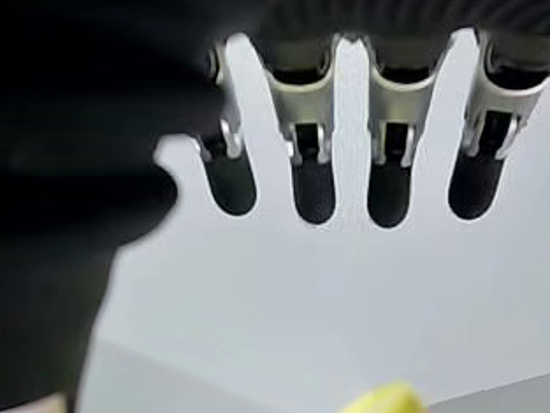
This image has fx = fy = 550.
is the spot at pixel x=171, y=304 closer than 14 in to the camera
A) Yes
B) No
B) No
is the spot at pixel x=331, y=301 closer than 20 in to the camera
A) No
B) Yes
A) No
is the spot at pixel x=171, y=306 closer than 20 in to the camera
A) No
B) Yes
A) No
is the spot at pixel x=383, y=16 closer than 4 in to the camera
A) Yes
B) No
A) Yes
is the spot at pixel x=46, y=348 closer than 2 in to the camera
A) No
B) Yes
A) No
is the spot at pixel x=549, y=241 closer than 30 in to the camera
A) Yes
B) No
B) No
